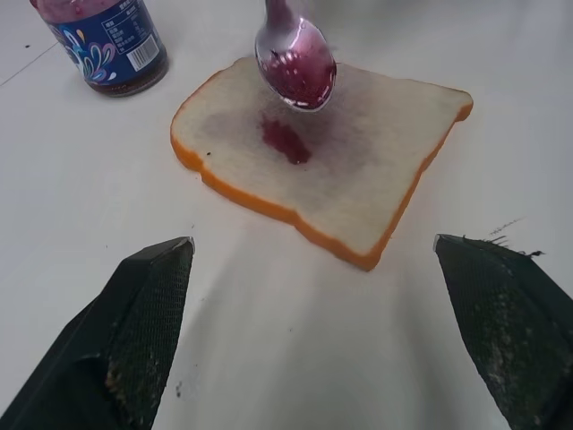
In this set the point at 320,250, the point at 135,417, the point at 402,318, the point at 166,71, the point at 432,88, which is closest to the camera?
the point at 135,417

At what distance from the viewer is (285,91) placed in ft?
0.443

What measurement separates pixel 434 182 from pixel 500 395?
0.109 metres

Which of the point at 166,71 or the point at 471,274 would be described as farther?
the point at 166,71

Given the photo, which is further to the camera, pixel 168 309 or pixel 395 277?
pixel 395 277

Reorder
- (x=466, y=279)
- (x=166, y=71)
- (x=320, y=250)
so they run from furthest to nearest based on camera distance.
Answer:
(x=166, y=71) → (x=320, y=250) → (x=466, y=279)

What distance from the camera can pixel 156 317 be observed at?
0.075 m

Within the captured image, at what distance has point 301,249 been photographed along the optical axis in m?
0.156

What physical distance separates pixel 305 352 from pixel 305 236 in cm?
4.8

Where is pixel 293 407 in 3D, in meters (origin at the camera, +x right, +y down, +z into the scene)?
(0.003, 0.066, 0.123)

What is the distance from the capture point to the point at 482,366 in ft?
0.267

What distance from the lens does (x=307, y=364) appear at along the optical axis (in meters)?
0.130

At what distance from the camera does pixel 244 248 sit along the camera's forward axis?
161 mm

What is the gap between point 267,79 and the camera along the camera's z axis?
0.137m

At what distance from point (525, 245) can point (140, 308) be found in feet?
0.477

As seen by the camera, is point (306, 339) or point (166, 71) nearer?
point (306, 339)

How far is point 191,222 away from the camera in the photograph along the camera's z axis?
173 mm

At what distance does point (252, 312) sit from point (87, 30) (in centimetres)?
17.9

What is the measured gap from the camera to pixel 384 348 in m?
0.129

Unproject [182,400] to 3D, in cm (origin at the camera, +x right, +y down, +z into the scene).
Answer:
(-3.8, 6.7, 12.9)

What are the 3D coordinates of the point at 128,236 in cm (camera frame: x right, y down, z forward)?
(-7.7, 1.0, 17.3)

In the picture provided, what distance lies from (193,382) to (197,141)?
4.40 inches

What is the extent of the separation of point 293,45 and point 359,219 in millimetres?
71
